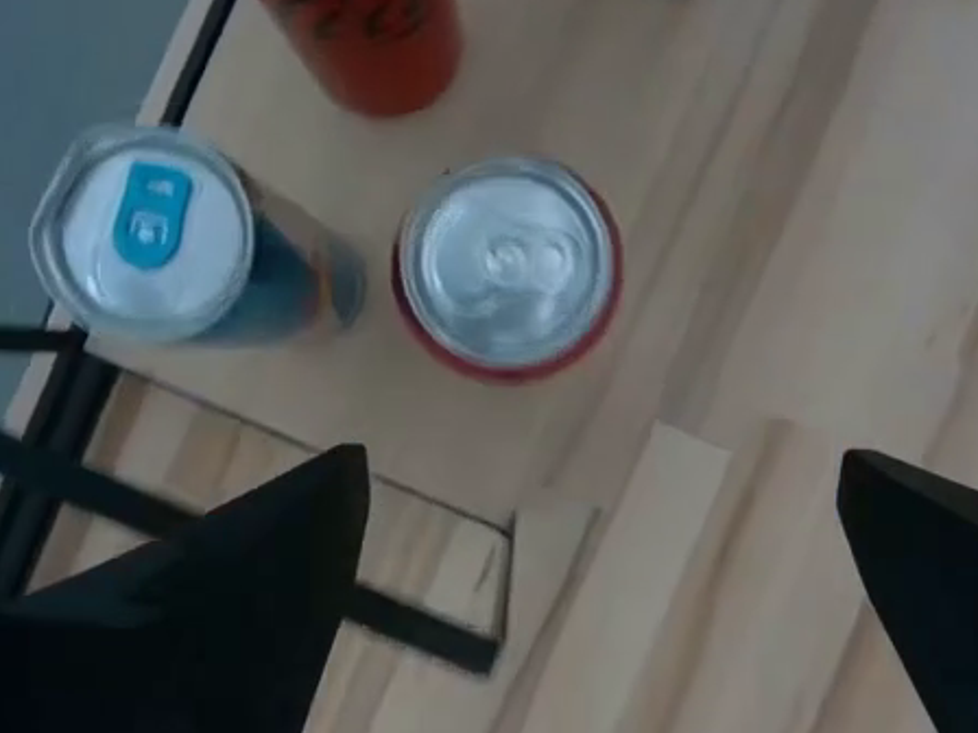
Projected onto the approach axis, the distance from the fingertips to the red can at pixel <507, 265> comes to 0.084 metres.
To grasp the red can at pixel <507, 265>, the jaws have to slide left.
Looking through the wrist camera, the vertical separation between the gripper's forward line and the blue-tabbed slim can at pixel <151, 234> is 0.028 metres up.
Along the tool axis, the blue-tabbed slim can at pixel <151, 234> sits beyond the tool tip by 0.071 metres.
